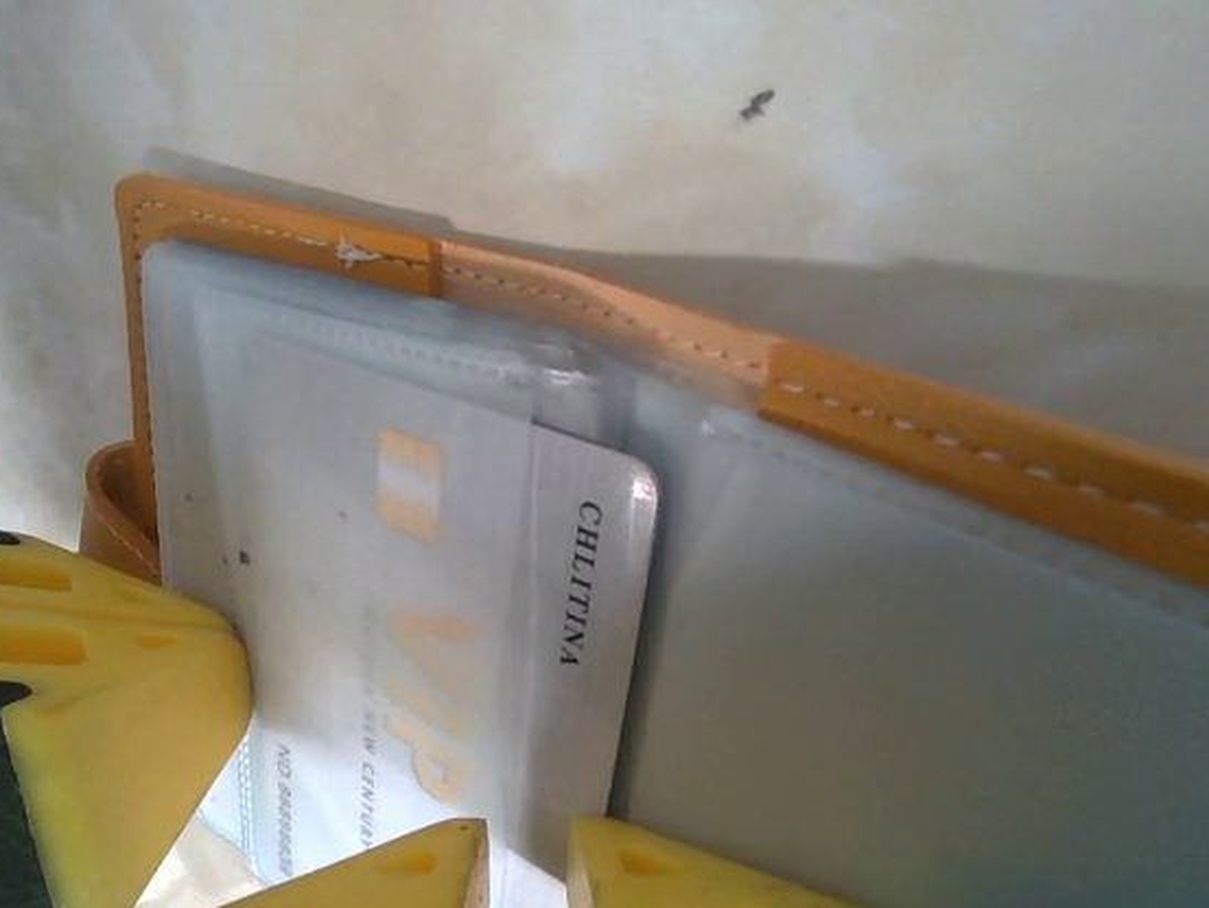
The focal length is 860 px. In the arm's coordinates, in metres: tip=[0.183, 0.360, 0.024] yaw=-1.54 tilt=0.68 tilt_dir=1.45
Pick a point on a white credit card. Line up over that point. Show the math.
White credit card: pixel (462, 635)
Where the gripper would land: (541, 852)
Gap right in the image ≈ -0.010 m
Gap up in the image ≈ 0.023 m
Image right, in the arm's axes = (cos(yaw), sin(yaw)) = (cos(-1.54), sin(-1.54)) = (0.031, -1.000)
Image up, in the arm's axes = (-sin(yaw), cos(yaw)) = (1.000, 0.031)
Move = gap right × image right + gap up × image up = -0.010 × (0.031, -1.000) + 0.023 × (1.000, 0.031) = (0.023, 0.011) m
Target = tip + move = (0.183, 0.360) + (0.023, 0.011) = (0.206, 0.371) m
Distance to move = √(0.023² + 0.011²) = 0.025 m
Already lined up (within 0.02 m)? 0.025 ≥ 0.02, so no
